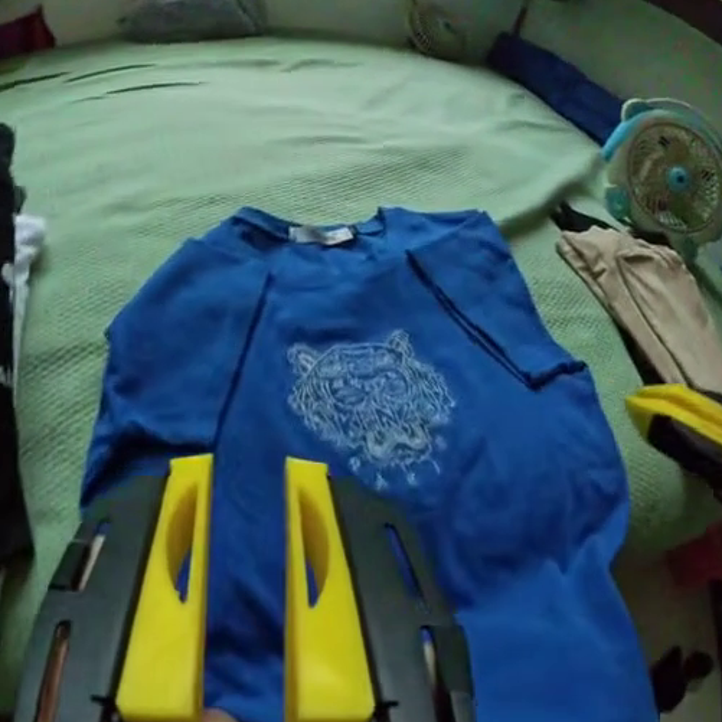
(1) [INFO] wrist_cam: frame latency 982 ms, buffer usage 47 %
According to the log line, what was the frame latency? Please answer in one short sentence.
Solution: The frame latency was 982 ms.
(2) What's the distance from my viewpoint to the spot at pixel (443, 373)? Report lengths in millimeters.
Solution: It's about 394 millimeters away.
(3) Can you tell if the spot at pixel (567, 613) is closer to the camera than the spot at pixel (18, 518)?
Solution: nope
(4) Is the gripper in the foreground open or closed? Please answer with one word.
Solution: Open
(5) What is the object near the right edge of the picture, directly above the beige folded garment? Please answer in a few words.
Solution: A small electric fan
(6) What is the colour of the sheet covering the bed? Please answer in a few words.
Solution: Light green
